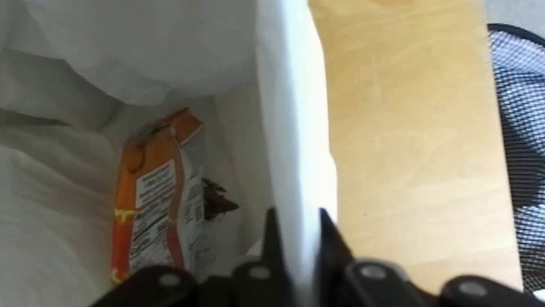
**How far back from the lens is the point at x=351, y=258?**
The point at x=351, y=258 is at a depth of 141 millimetres.

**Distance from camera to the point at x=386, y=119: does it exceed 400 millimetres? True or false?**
true

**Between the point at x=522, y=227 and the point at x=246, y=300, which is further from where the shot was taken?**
Comparing the point at x=246, y=300 with the point at x=522, y=227, the object at greater depth is the point at x=522, y=227.

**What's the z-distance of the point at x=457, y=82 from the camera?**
Relative to the camera, the point at x=457, y=82 sits at a depth of 503 millimetres.

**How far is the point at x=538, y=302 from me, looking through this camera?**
The z-distance from the camera to the point at x=538, y=302 is 125 millimetres.

